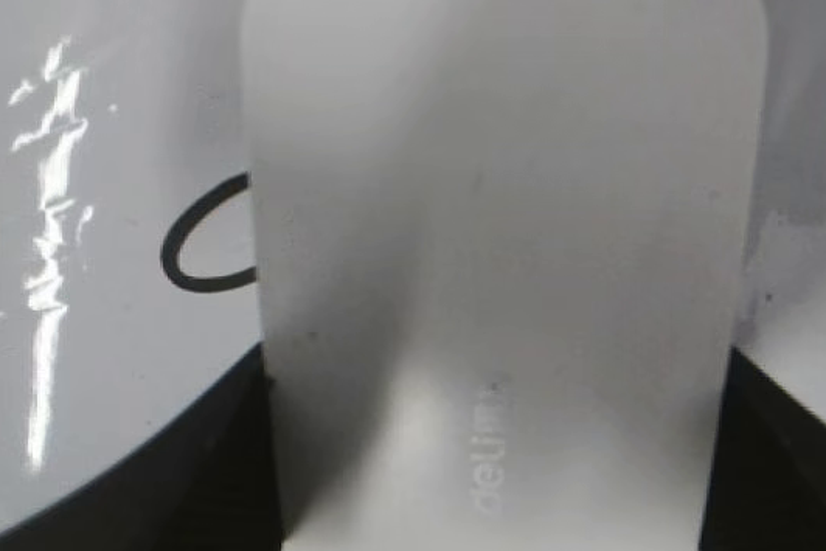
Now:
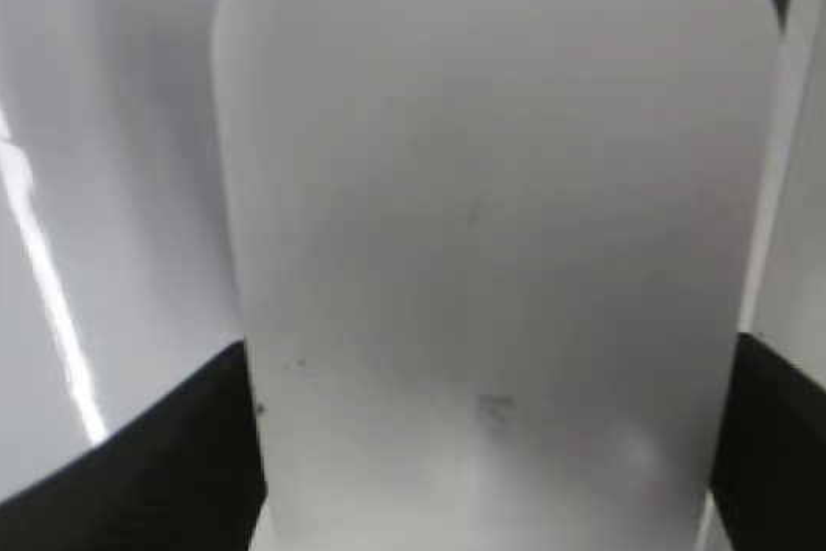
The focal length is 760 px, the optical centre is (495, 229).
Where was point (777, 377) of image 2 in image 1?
on the gripper
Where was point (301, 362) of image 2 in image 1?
moved
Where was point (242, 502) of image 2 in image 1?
on the gripper
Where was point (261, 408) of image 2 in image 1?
moved
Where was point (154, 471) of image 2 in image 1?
on the gripper
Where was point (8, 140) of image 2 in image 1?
out of view
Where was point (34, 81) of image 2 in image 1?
out of view
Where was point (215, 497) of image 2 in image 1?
on the gripper
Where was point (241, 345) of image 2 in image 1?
on the gripper
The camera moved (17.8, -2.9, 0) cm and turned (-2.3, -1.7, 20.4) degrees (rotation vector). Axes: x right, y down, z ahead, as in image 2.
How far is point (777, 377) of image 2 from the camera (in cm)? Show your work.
Match in image 1: it moves with the camera, so can't triangulate
Depth ≈ 10.2 cm
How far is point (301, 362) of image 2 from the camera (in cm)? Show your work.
Match in image 1: it moved, so can't triangulate
Depth ≈ 10.2 cm
